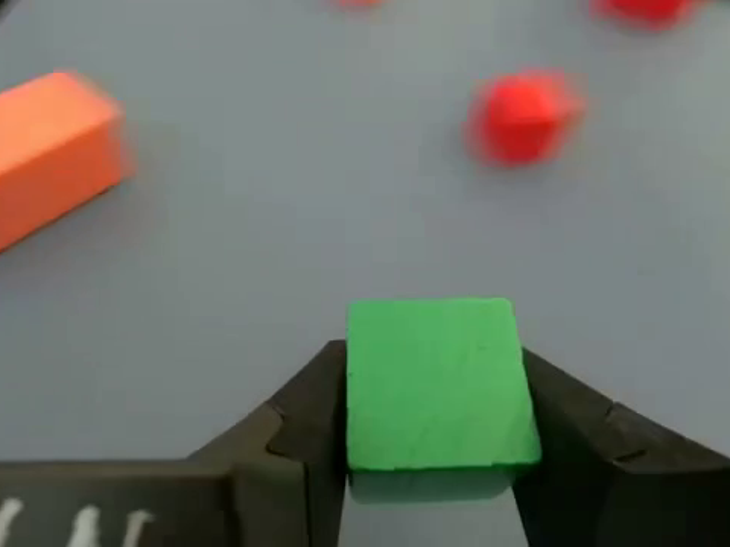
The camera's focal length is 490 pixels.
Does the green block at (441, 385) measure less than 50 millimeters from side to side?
Yes
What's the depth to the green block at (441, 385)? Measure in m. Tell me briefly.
The range from the camera to the green block at (441, 385) is 0.083 meters.
